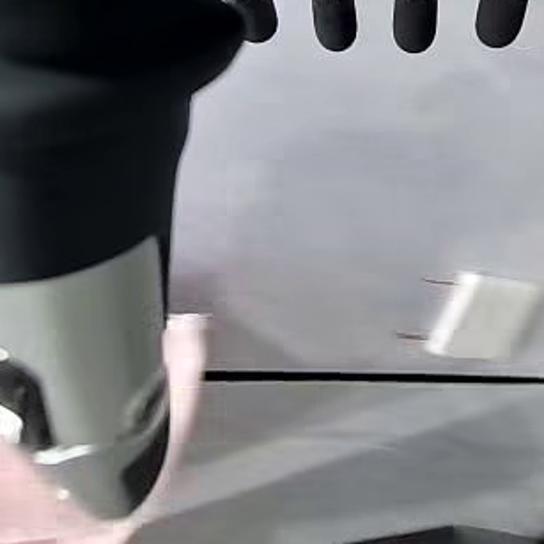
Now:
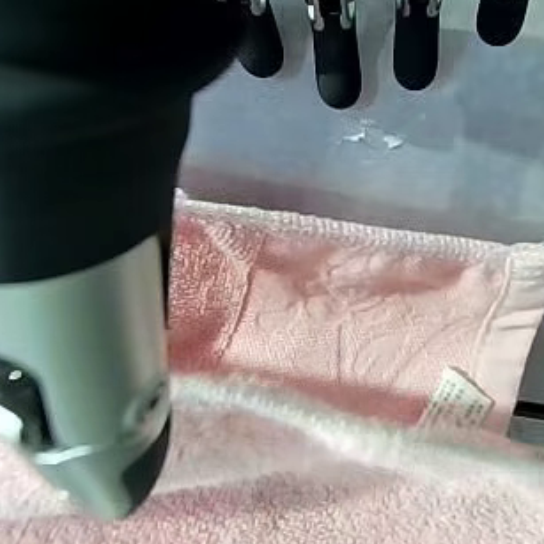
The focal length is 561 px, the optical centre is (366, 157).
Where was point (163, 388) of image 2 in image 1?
on the gripper
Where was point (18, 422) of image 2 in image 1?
on the gripper
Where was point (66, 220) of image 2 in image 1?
on the gripper
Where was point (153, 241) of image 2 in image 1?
on the gripper
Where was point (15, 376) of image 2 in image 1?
on the gripper
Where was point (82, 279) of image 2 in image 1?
on the gripper
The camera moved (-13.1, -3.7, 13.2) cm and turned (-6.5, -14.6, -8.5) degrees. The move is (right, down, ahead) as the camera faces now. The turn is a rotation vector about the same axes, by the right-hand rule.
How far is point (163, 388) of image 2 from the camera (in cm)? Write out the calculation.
In image 1: it moves with the camera, so can't triangulate
Estimated depth ≈ 9.1 cm
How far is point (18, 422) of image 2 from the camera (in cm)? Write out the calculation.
In image 1: it moves with the camera, so can't triangulate
Estimated depth ≈ 8.0 cm
